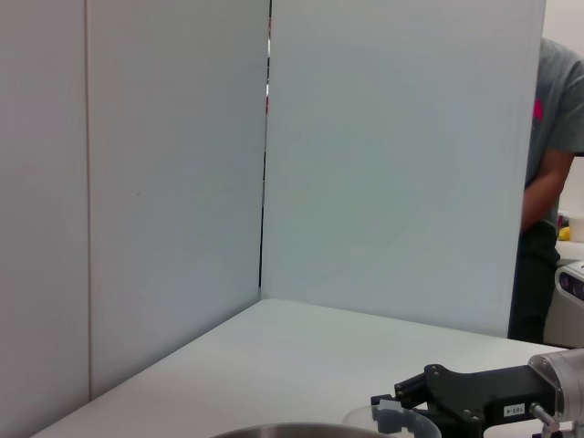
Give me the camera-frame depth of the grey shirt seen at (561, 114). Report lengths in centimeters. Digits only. 140.4
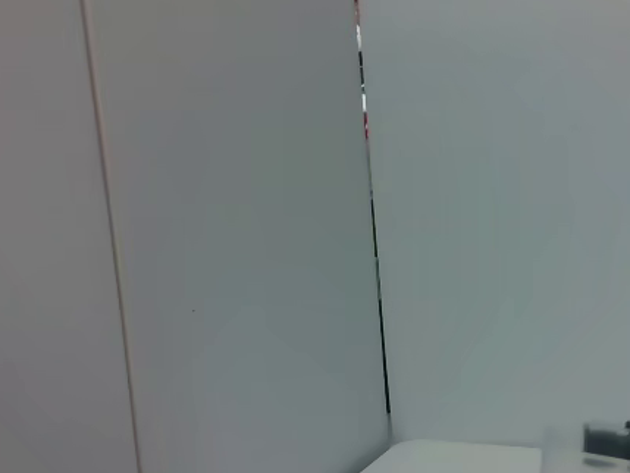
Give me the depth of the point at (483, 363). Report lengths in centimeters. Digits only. 92.1
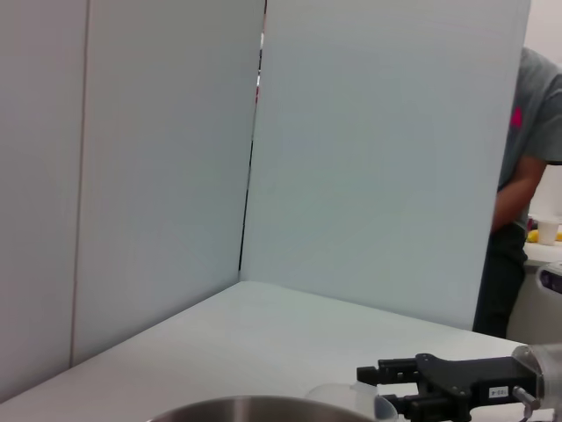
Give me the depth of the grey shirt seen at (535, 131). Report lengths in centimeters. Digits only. 142.1
